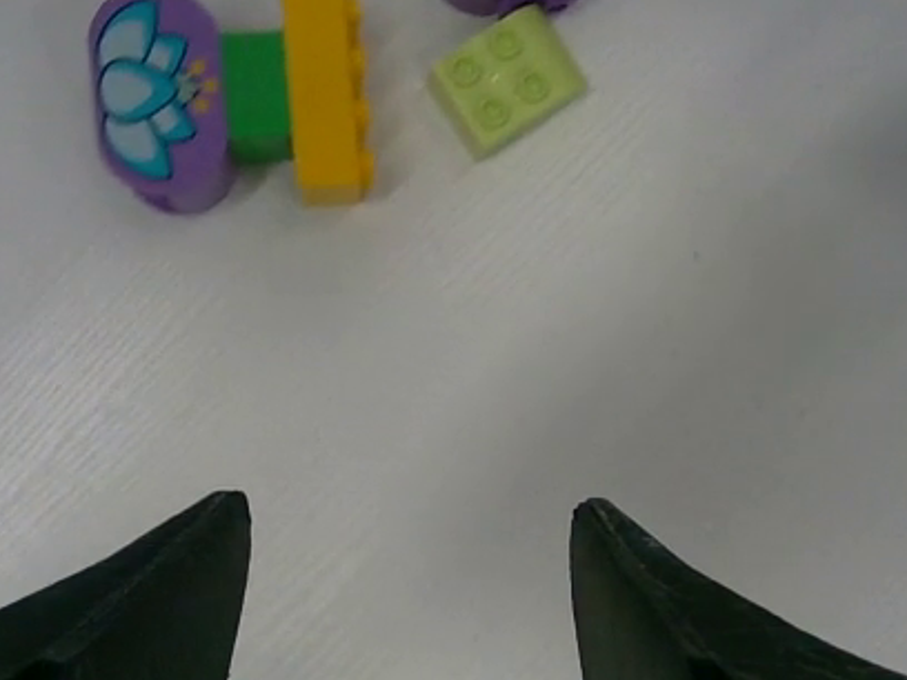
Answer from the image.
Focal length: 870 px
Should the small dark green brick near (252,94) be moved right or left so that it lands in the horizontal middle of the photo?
Right
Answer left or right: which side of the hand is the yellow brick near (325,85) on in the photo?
Left
